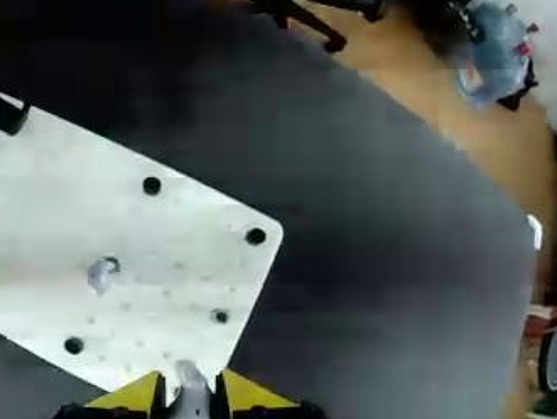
which is deeper the spot at pixel column 139, row 225 or the spot at pixel column 311, row 31
=> the spot at pixel column 311, row 31
depth from camera for the spot at pixel column 14, row 107
(Unit: centimeters) Round it.
=> 19 centimetres
Find the depth of the spot at pixel column 43, row 267. (Unit: centimeters) Round it.
=> 20 centimetres
